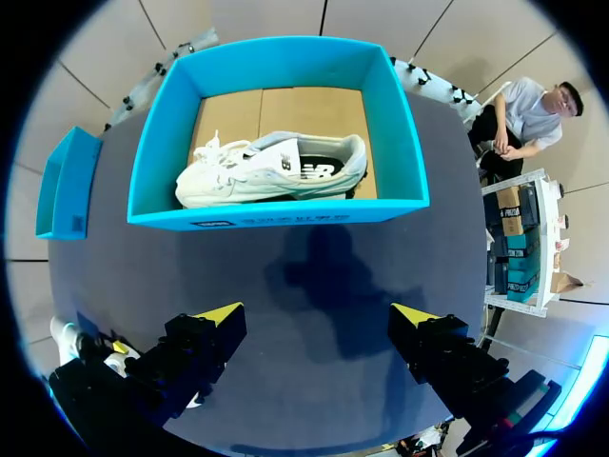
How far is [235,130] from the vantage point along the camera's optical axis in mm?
320

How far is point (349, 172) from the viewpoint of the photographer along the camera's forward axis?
0.231m

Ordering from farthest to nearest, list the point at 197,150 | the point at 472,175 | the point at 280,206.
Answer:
the point at 472,175 → the point at 197,150 → the point at 280,206

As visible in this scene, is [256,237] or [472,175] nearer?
[256,237]

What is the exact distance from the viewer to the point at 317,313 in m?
0.322

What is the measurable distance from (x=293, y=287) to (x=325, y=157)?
0.213 meters

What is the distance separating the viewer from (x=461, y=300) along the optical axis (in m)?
0.354

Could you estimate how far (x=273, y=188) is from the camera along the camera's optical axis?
0.230 metres

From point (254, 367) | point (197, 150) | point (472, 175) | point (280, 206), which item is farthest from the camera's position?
point (472, 175)

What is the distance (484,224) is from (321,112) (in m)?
0.465

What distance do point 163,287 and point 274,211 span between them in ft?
0.989

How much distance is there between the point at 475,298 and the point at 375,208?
0.402 meters

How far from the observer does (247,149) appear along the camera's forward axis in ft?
0.739

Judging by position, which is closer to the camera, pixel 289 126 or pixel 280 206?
pixel 280 206

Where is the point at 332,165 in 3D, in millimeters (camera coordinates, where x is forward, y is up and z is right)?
(291, 105, 22)

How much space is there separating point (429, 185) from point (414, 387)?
1.537 ft

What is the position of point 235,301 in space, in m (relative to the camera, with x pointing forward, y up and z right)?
(0.309, -0.115, -0.141)

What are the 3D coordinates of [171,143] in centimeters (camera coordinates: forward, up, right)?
(24.7, 15.5, -24.8)

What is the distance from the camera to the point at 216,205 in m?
0.252

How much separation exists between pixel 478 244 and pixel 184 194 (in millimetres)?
599

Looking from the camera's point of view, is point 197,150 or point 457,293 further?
point 457,293

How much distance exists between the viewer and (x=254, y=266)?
316 mm

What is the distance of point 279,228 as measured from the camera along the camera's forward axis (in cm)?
32.3
